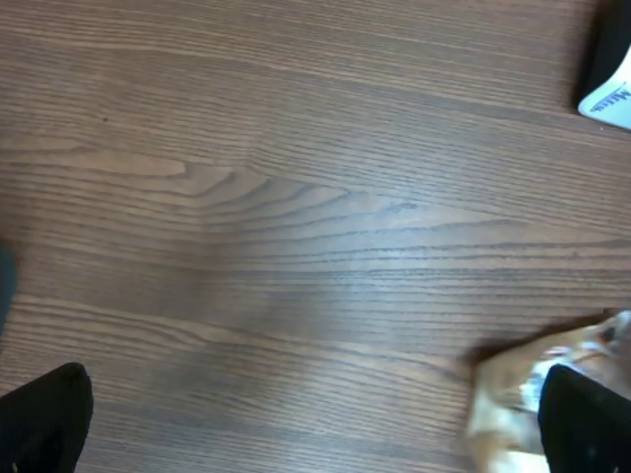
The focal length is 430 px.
Is the surface at 112,101 more than 0.82 m from where the picture was taken?
No
Please determine how far apart the surface at 333,436 and the surface at 564,377 are. Reply in plain English.
Around 0.284 m, point to point.
Determine whether the surface at 65,382 is located at a distance greater than 0.2 m from the camera.
No
At what distance from the camera does the surface at 506,330 appear? Reply in plain English.
0.347 m.
Camera distance of the surface at 80,255? Reply in plain English.
Roughly 0.332 m from the viewpoint.
